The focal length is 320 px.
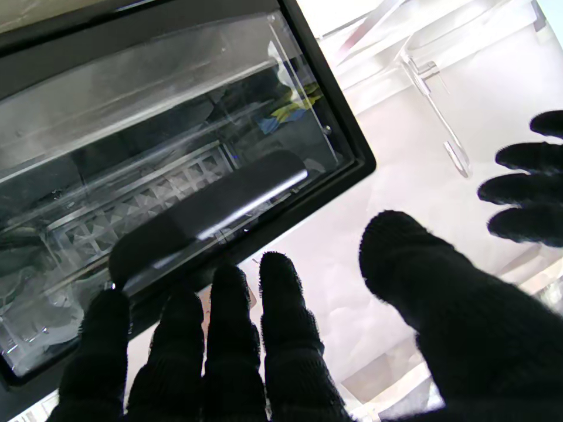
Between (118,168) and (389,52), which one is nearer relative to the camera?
(118,168)

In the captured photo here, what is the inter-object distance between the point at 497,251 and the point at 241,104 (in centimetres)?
73.6

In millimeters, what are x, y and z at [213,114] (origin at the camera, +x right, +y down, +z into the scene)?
(-46, -64, 208)

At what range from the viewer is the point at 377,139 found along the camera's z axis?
2.180ft

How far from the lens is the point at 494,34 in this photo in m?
0.723

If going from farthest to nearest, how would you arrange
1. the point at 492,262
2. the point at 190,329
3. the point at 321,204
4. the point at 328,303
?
the point at 492,262 → the point at 328,303 → the point at 321,204 → the point at 190,329

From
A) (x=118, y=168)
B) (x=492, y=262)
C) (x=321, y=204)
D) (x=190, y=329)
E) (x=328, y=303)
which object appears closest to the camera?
(x=190, y=329)

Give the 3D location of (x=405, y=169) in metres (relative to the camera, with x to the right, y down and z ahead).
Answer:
(0.249, -0.084, 0.681)

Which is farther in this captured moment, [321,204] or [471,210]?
[471,210]

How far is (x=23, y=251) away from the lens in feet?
0.529

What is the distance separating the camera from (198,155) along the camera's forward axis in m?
0.204

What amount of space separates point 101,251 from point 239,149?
0.353 feet

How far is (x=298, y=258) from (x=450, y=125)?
0.431 m

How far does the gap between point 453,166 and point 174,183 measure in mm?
672

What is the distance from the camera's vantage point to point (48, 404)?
5.87 inches

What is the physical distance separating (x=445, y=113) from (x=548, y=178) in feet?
1.895

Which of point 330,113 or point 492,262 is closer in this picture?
point 330,113

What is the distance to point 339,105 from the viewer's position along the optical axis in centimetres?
24.0

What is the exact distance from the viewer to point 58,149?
166 millimetres

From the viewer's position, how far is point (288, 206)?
0.704ft

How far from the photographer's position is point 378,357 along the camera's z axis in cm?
66.1

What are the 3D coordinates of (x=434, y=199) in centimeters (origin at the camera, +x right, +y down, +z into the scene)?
(31.4, -2.4, 70.0)

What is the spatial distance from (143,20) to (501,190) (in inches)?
9.47
